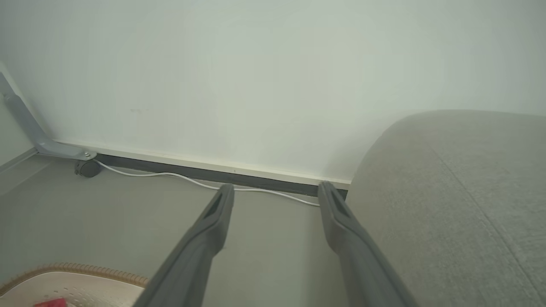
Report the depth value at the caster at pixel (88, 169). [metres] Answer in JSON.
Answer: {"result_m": 0.653}
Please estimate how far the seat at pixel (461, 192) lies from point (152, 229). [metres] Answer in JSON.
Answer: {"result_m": 0.581}
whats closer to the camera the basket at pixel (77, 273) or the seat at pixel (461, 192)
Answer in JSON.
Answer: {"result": "seat"}
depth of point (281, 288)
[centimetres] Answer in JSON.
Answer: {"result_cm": 41.8}
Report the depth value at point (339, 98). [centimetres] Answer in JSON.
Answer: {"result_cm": 45.4}
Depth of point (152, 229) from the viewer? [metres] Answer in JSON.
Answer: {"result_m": 0.515}
